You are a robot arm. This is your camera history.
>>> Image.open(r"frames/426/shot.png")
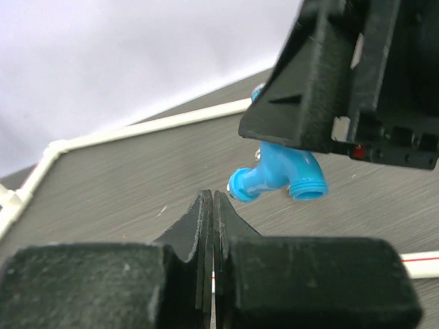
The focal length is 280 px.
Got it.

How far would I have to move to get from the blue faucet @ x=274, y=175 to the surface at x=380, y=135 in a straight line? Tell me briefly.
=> Just about 0.072 m.
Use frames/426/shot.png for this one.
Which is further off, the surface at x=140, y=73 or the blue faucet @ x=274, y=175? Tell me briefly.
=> I'd go with the surface at x=140, y=73.
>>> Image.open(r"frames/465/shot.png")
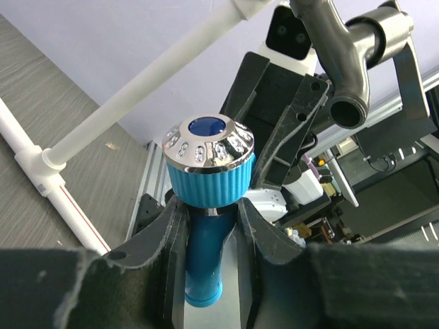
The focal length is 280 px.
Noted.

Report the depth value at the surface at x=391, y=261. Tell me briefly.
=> Estimated at 0.034 m.
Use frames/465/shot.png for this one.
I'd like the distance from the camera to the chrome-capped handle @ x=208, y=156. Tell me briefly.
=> Approximately 0.105 m.
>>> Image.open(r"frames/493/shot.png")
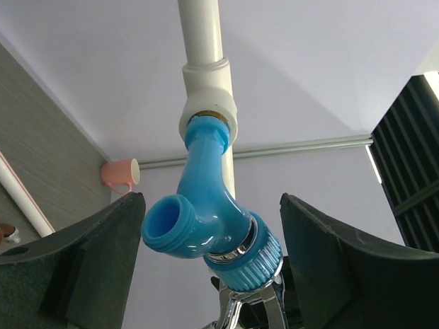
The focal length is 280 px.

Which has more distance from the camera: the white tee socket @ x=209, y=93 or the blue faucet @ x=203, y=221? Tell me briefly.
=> The white tee socket is further away.
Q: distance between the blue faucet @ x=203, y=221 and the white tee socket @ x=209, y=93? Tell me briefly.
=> About 0.101 m.
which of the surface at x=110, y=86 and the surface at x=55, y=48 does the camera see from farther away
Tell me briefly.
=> The surface at x=110, y=86 is further.
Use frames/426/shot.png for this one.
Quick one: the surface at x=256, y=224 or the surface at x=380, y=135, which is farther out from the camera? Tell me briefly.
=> The surface at x=256, y=224 is further away.
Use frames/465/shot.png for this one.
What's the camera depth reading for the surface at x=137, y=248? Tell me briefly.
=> The camera is 0.077 m from the surface at x=137, y=248.
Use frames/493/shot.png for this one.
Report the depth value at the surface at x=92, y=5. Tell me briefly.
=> Its depth is about 0.504 m.
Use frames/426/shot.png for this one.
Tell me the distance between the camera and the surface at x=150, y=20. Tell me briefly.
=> It's roughly 0.618 m from the lens.
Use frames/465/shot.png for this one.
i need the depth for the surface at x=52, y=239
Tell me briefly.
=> About 0.358 m.
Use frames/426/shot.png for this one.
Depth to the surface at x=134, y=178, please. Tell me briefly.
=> It's roughly 0.556 m from the lens.
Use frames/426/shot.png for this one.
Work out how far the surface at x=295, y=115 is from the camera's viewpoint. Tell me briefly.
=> Its depth is about 0.138 m.
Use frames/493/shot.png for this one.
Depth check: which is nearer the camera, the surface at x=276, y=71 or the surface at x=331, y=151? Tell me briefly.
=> Should be the surface at x=276, y=71.
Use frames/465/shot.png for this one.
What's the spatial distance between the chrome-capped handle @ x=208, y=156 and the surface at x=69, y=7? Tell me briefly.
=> Roughly 0.636 m.
